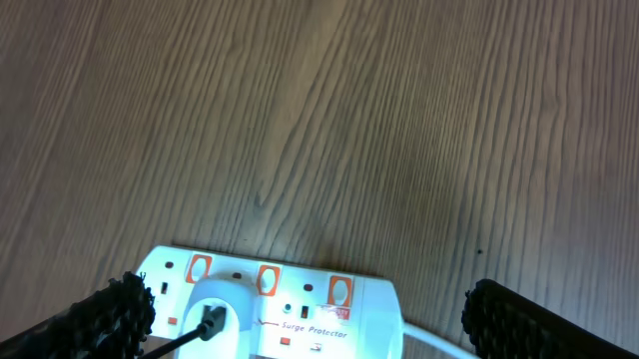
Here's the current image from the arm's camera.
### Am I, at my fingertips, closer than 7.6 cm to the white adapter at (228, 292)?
No

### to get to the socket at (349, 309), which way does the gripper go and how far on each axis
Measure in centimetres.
right 2.3, down 11.0, forward 9.9

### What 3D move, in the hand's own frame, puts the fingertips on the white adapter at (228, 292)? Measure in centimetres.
left 5.8, down 8.4, forward 8.8

